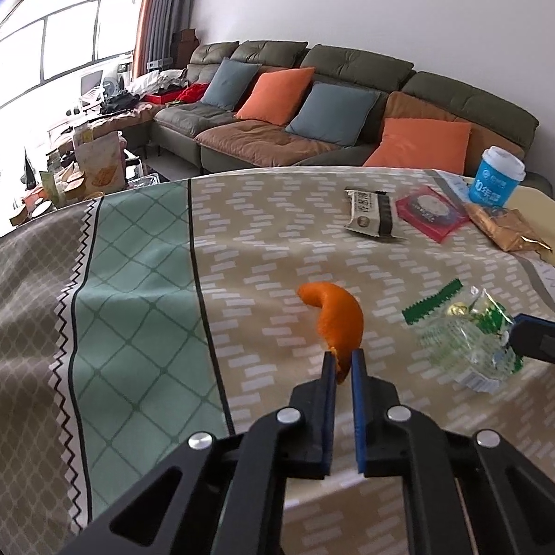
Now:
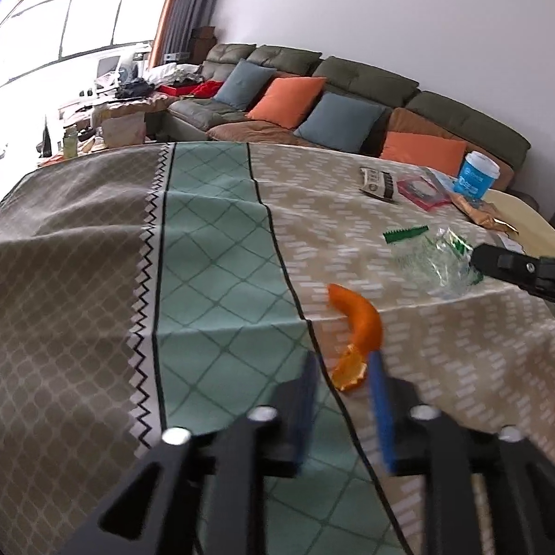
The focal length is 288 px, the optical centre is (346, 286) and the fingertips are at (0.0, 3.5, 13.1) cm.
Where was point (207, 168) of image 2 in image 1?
[136, 232]
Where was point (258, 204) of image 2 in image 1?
[191, 294]
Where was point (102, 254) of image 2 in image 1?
[22, 405]
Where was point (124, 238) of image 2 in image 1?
[35, 386]
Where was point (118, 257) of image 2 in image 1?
[38, 408]
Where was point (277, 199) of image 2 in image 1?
[222, 273]
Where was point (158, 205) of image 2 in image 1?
[67, 319]
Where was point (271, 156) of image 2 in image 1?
[220, 194]
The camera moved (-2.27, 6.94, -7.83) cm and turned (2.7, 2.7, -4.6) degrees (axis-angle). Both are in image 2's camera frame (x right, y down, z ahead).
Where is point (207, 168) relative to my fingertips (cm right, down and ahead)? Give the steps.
In image 1: (136, 232)
Lens distortion: too large to triangulate
Depth by eye ~ 23.5 cm
Right of the camera ~ -13.3 cm
Down from the camera ~ -11.2 cm
Offset = (right, down, depth) - fingertips = (-13.3, -11.2, 23.5) - (0.0, 3.5, 13.1) = (-13.3, -14.7, 10.4) cm
Between the fingers? no
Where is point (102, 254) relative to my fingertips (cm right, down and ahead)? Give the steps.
In image 1: (22, 405)
Lens distortion: too large to triangulate
Depth by eye ~ 12.7 cm
Right of the camera ~ -14.9 cm
Down from the camera ~ -2.0 cm
Offset = (right, down, depth) - fingertips = (-14.9, -2.0, 12.7) - (0.0, 3.5, 13.1) = (-14.9, -5.5, -0.4) cm
Between the fingers? no
